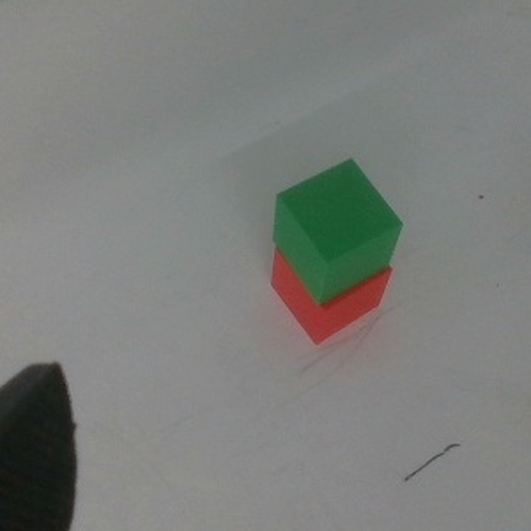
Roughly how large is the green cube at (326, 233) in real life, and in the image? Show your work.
True size ≈ 6.4 cm
Edges: (289, 260), (380, 196)
Apparent size = sqrt((380 - 289)^2 + (260 - 196)^2) = 111 px
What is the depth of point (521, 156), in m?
0.583
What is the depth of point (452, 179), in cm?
57.1
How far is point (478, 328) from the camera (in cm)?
50.8
